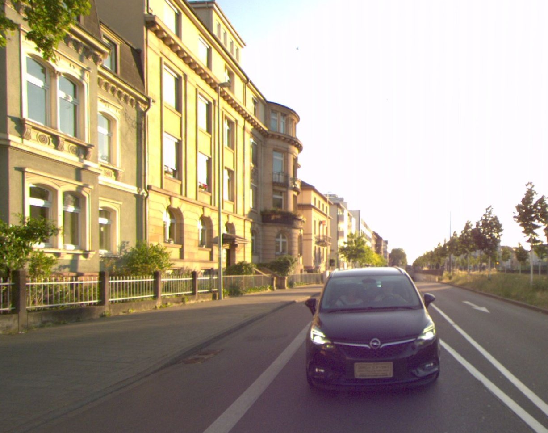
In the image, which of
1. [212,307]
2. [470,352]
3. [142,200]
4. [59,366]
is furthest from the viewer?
[142,200]

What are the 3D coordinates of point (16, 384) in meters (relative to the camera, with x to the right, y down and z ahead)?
(-3.66, 2.54, 7.00)

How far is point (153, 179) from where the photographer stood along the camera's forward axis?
75.4 ft

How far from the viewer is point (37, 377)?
734 centimetres

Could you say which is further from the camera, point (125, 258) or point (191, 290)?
point (125, 258)

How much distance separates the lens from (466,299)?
1848cm

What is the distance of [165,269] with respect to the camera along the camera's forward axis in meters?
21.0

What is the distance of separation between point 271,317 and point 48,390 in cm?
919

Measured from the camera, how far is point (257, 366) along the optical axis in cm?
751

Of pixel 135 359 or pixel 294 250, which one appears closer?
pixel 135 359

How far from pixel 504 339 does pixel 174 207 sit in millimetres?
19657

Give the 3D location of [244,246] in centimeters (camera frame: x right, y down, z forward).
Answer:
(-192, 244, 3321)

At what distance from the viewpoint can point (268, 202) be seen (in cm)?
3815

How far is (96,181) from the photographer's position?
17417mm

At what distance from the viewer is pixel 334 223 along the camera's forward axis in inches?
2986

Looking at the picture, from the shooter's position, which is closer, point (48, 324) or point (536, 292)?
point (48, 324)

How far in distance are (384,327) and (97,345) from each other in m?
7.05

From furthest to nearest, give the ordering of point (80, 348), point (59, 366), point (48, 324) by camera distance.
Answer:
point (48, 324) > point (80, 348) > point (59, 366)

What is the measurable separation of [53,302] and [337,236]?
64310mm

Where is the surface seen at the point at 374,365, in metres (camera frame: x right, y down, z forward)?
(1.22, 1.82, 4.68)

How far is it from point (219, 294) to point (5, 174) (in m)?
8.82

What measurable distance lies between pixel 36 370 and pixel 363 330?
5.73 metres

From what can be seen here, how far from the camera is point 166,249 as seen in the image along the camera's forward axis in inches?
820
